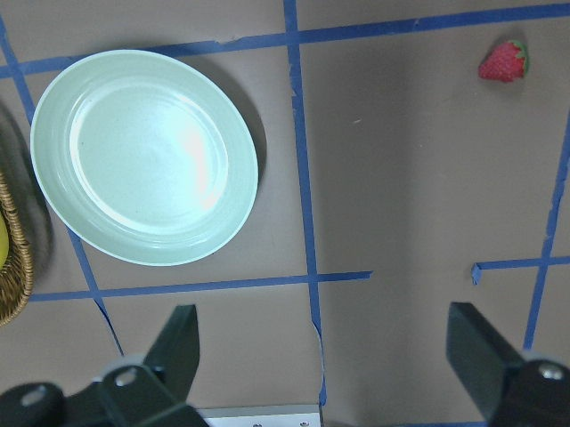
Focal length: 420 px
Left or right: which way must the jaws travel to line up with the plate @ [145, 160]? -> left
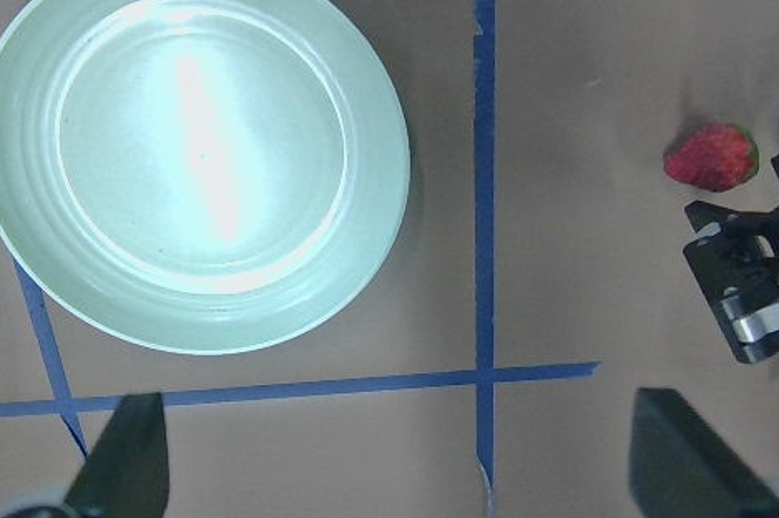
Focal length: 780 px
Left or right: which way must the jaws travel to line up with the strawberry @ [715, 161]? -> right
